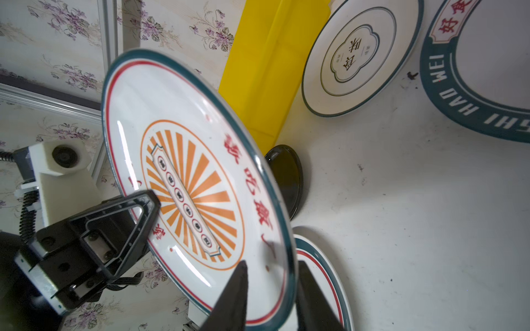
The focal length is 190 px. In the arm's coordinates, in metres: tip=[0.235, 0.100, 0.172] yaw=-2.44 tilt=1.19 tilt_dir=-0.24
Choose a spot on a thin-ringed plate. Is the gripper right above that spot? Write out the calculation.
Thin-ringed plate: pixel (363, 45)
Where the gripper would land: (267, 270)
Gap right in the image ≈ 0.012 m
Gap up in the image ≈ 0.259 m
Image right, in the arm's axes = (cos(yaw), sin(yaw)) = (cos(-2.44), sin(-2.44)) = (-0.764, -0.645)
Image up, in the arm's axes = (-sin(yaw), cos(yaw)) = (0.645, -0.764)
Move = gap right × image right + gap up × image up = 0.012 × (-0.764, -0.645) + 0.259 × (0.645, -0.764) = (0.158, -0.206) m
Target = tip + move = (0.235, 0.100) + (0.158, -0.206) = (0.393, -0.106) m
Length of the move = √(0.158² + (-0.206)²) = 0.260 m
Lined up (within 0.02 m)? 0.260 ≥ 0.02, so no
